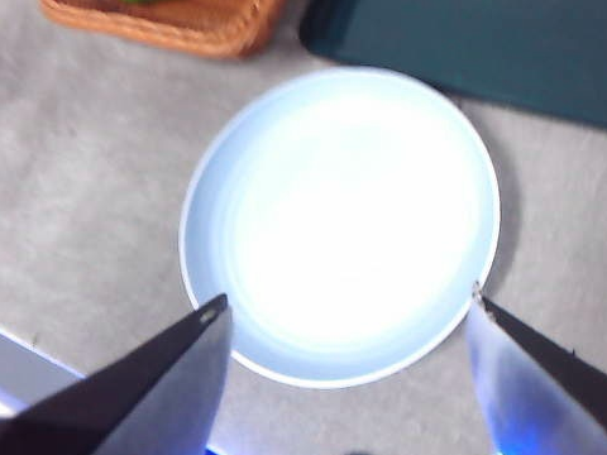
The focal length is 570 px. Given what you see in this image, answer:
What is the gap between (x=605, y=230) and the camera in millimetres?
310

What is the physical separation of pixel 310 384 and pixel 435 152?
0.16 metres

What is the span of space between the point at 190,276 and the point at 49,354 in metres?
0.12

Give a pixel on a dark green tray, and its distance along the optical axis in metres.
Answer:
(530, 10), 0.359 metres

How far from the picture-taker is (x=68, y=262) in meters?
0.43

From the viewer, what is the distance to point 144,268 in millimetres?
405

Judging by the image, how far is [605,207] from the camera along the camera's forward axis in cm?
31.3

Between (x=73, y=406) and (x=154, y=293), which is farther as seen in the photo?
(x=154, y=293)

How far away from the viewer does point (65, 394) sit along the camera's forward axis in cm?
8.9

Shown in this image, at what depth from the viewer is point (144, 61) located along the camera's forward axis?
1.522 ft

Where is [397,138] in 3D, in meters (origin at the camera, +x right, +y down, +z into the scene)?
(0.062, -0.059, 0.370)

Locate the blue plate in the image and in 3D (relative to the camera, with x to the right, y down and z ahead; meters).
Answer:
(340, 224), at (0.024, -0.002, 0.365)

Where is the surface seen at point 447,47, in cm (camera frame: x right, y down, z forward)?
(9.6, -12.1, 37.3)

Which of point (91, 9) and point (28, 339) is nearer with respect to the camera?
point (28, 339)

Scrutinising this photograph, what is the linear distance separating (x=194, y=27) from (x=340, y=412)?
30.4cm

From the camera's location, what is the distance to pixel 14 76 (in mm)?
506

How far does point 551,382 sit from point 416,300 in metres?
0.25

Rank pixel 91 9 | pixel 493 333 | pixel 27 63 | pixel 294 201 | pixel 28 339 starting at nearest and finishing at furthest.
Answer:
pixel 493 333, pixel 294 201, pixel 28 339, pixel 91 9, pixel 27 63

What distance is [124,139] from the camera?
0.45 meters
